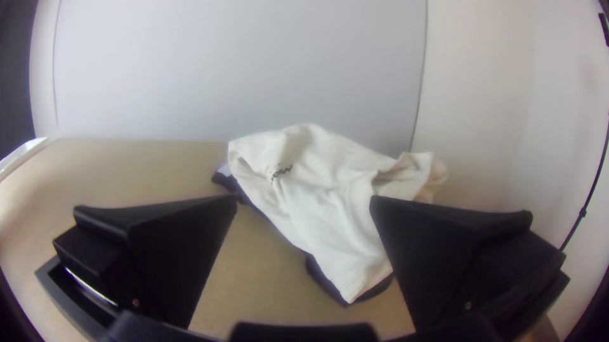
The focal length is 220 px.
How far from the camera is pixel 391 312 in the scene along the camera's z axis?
0.155 m

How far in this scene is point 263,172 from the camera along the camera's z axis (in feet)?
0.945

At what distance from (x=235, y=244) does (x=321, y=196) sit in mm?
125

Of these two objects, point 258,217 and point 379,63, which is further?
point 379,63

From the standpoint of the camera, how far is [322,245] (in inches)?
7.35

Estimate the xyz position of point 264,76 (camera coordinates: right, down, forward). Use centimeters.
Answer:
(-12.9, -22.2, 67.0)

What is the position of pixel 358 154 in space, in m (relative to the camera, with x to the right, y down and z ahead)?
(0.075, 0.014, 0.303)

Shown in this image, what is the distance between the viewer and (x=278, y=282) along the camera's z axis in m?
0.193

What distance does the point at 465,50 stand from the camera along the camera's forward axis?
54.5 cm

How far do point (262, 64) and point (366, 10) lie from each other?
0.399 meters

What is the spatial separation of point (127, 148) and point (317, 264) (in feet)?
1.893

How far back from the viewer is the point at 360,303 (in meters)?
0.169

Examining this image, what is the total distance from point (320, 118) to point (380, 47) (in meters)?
0.332

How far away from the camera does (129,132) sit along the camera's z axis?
26.73 inches

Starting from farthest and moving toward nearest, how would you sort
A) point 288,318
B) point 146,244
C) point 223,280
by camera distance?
1. point 223,280
2. point 288,318
3. point 146,244

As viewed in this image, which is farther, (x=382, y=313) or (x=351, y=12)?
(x=351, y=12)

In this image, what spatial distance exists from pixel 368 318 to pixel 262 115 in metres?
0.658

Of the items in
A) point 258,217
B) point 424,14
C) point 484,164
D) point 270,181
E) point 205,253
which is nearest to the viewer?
point 205,253

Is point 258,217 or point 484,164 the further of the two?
point 484,164

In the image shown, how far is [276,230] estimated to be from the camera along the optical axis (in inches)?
10.58

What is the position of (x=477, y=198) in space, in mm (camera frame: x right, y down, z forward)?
(599, 186, 566)

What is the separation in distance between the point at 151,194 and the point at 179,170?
0.096 m

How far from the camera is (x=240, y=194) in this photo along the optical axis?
0.319 meters
